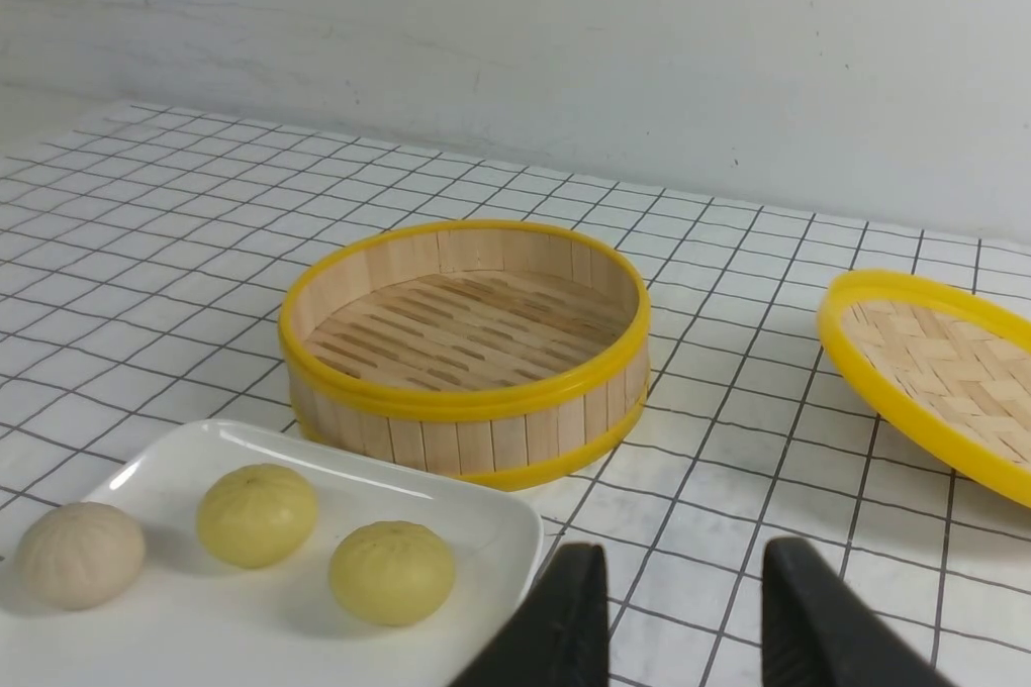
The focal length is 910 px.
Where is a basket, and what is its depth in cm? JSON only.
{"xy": [467, 322], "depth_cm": 61.2}
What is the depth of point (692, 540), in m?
0.48
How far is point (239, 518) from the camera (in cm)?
43.6
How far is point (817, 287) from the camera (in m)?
0.72
